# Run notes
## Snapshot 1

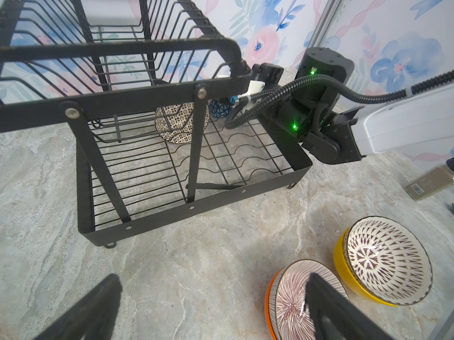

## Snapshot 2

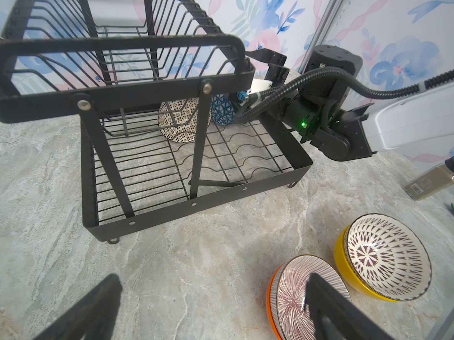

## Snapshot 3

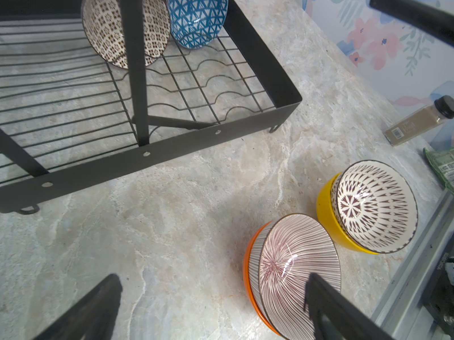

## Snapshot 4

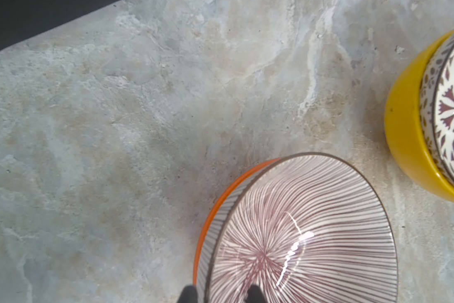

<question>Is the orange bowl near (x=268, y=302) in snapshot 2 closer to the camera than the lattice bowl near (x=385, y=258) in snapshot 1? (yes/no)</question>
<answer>Yes</answer>
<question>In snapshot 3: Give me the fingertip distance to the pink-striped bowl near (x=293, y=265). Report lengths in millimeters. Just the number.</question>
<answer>191</answer>
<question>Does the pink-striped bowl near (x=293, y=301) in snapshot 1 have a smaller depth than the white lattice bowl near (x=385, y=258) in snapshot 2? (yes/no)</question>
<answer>Yes</answer>
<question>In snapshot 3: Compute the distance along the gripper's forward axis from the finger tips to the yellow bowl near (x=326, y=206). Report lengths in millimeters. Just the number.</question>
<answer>156</answer>
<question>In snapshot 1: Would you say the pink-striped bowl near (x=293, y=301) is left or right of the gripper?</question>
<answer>right</answer>
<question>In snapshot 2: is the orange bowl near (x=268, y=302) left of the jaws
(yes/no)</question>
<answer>No</answer>
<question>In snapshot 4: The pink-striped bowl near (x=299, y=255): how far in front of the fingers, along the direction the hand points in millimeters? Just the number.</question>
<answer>58</answer>
